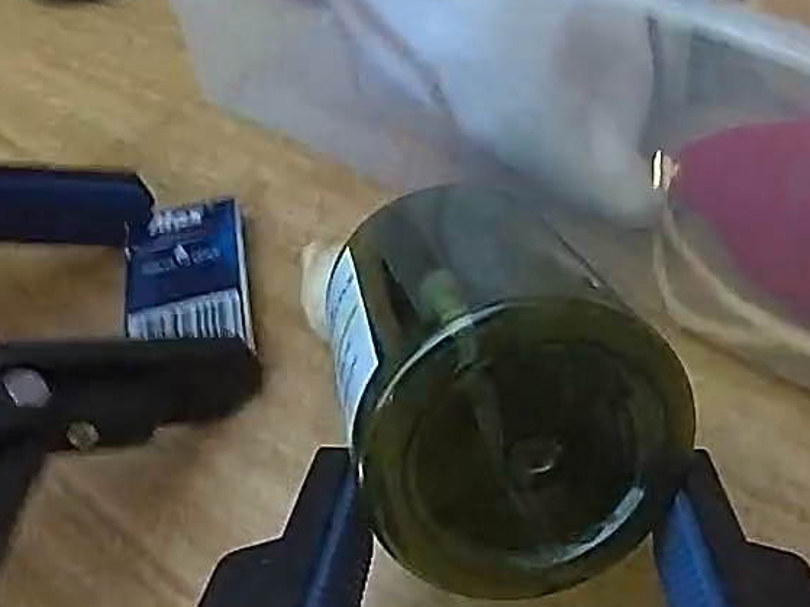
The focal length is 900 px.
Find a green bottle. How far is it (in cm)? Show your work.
Pixel: (522, 422)
Opposite edges: (369, 515), (603, 281)
Apparent size = √((603 − 369)² + (515 − 281)²) = 331 px
Actual size ≈ 3.9 cm
Depth = focal length × actual size / apparent size = 900 × 3.9 / 331 = 10.6 cm
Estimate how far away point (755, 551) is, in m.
0.094
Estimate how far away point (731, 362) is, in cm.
16.6
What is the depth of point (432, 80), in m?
0.168
